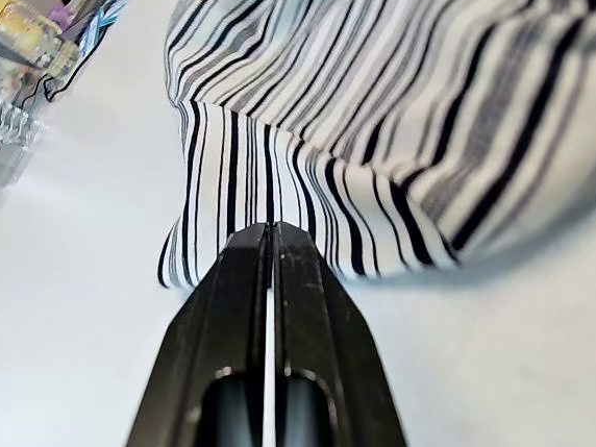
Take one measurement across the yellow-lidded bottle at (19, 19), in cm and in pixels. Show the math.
Actual size ≈ 8.8 cm
Endpoints: (4, 43), (28, 6)
Size in the image = √((28 − 4)² + (43 − 6)²) = 44 px
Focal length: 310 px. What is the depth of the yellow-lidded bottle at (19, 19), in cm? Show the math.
Distance from the camera = focal length × actual size ÷ size in the image = 310 × 8.8 ÷ 44 = 62.0 cm
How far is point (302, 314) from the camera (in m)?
0.060
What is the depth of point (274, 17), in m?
0.228
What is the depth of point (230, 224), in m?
0.159
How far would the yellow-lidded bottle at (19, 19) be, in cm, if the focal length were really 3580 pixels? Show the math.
Distance from the camera = focal length × actual size ÷ size in the image = 3580 × 8.8 ÷ 44 = 716.0 cm
